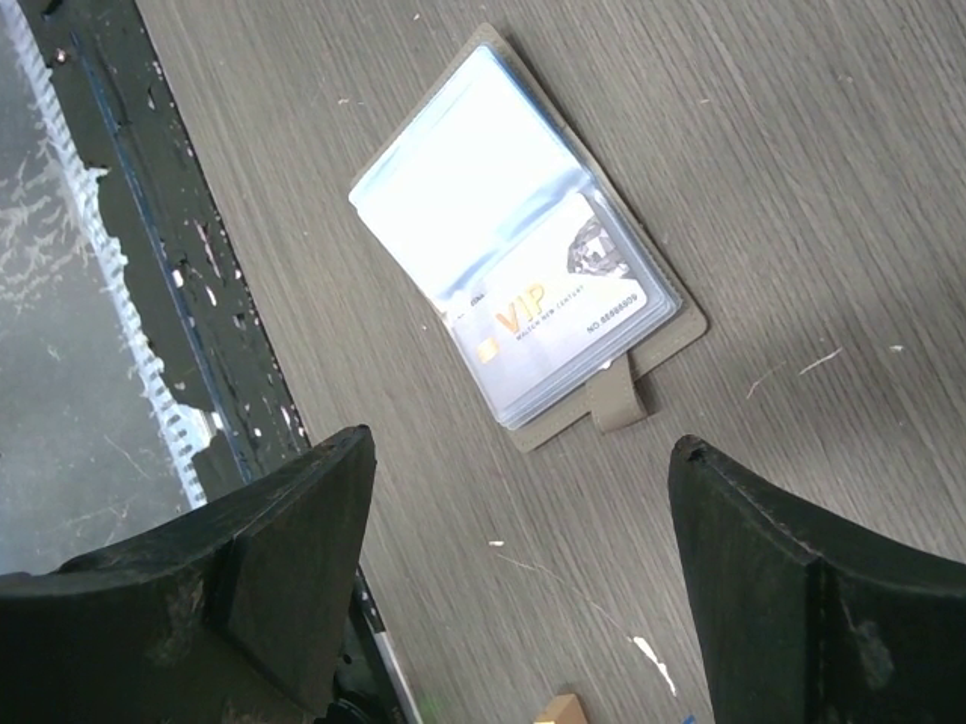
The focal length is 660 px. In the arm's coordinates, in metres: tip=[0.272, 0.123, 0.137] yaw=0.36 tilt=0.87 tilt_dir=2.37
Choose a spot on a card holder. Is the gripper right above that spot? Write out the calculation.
Card holder: at (518, 249)
Where the gripper would land: (668, 382)
Error right in the image ≈ -0.063 m
Error up in the image ≈ 0.055 m
Image right, in the arm's axes = (cos(yaw), sin(yaw)) = (cos(0.36), sin(0.36)) = (0.936, 0.352)
Image up, in the arm's axes = (-sin(yaw), cos(yaw)) = (-0.352, 0.936)
Move = error right · image right + error up · image up = -0.063 · (0.936, 0.352) + 0.055 · (-0.352, 0.936) = (-0.078, 0.029) m
Target = tip + move = (0.272, 0.123) + (-0.078, 0.029) = (0.194, 0.152) m
Distance to move = √((-0.078)² + 0.029²) = 0.083 m
Lined up (within 0.02 m)? 0.083 ≥ 0.02, so no
